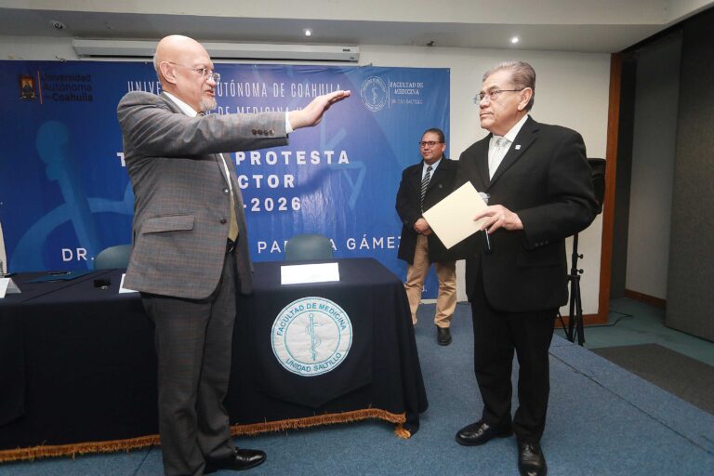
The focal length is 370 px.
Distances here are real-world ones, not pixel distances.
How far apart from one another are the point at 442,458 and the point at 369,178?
254cm

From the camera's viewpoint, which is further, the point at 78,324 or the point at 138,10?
the point at 138,10

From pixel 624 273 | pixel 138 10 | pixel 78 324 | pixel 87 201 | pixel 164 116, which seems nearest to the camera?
pixel 164 116

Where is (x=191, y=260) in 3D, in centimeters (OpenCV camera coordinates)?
(-55, 8, 125)

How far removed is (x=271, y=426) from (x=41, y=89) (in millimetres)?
3521

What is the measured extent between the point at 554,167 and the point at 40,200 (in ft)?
13.2

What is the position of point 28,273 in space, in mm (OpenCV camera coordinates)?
(-1805, 197, 2047)

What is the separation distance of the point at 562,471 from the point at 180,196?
6.04ft

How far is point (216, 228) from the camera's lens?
1.29 m

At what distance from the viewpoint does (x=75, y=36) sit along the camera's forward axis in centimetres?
322

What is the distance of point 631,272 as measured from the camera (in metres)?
4.62

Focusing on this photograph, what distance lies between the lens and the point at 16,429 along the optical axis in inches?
61.6

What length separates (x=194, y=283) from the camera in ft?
4.11

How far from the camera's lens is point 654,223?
14.0 ft

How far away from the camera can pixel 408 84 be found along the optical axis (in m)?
3.56

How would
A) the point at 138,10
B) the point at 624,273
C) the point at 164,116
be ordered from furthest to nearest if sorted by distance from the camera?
the point at 624,273 > the point at 138,10 > the point at 164,116

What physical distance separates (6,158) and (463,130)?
414 cm

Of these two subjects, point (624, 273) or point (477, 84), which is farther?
point (624, 273)

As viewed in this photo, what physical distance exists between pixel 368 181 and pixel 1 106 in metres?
3.25

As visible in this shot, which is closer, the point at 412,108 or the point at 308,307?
the point at 308,307

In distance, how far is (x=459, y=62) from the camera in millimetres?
3613

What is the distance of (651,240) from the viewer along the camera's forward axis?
4332 mm

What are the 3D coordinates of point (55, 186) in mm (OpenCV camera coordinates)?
(-2670, -457, 3299)
